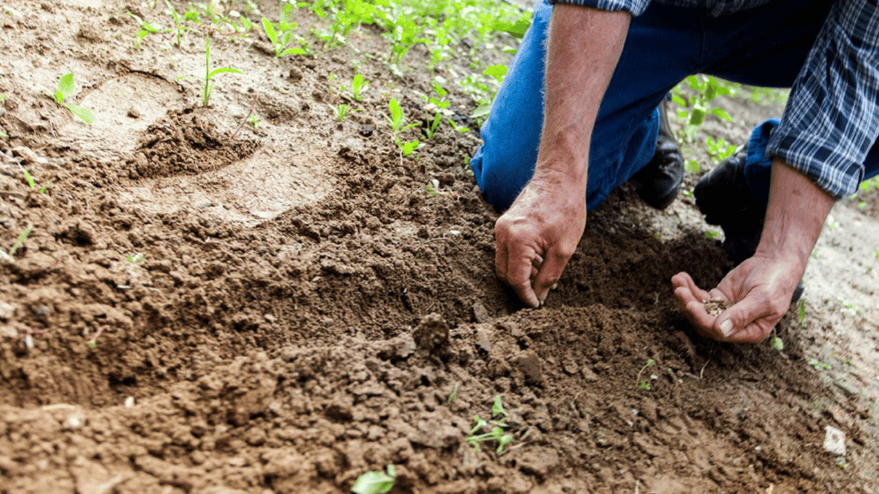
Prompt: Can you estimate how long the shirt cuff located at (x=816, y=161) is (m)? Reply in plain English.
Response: Around 0.13m long.

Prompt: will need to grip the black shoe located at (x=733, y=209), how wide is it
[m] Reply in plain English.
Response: Best guess: 0.09m.

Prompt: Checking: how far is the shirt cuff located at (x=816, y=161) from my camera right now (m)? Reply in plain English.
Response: About 1.10m.

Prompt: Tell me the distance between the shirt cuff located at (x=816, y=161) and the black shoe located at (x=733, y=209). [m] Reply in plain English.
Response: roughly 0.28m

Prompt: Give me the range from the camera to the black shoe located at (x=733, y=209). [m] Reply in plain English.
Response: The camera is 1.38m from the black shoe located at (x=733, y=209).

